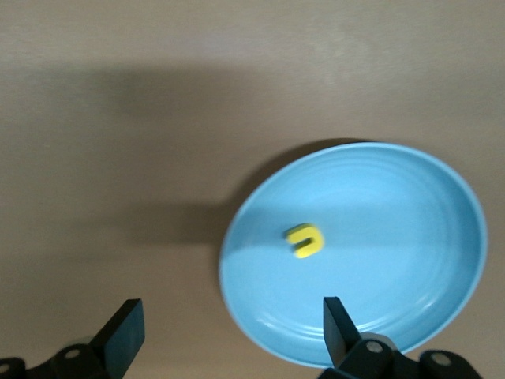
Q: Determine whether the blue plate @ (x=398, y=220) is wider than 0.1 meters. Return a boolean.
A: true
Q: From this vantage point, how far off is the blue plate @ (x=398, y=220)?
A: 23.6 centimeters
